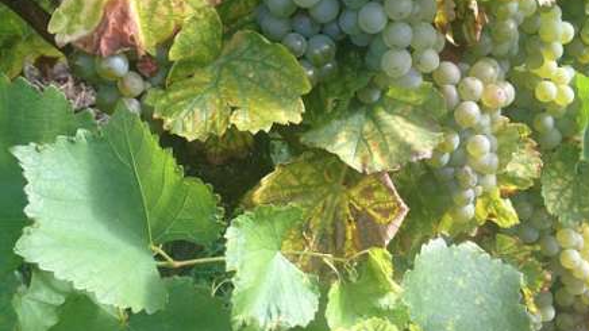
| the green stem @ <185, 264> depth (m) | 0.71 |
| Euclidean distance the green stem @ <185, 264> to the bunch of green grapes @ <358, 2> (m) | 0.16 |
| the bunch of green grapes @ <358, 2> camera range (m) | 0.74 |
